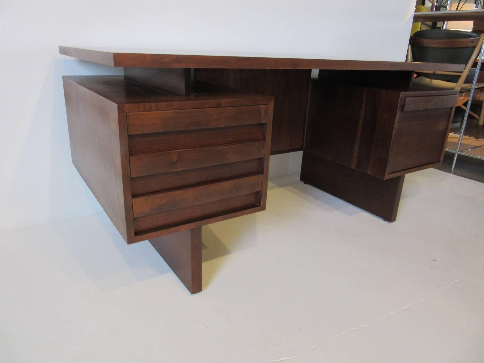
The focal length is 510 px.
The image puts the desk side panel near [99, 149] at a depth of 1.7 m.
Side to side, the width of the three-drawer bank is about 0.5 m.
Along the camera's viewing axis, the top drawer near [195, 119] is 1.6 m out.
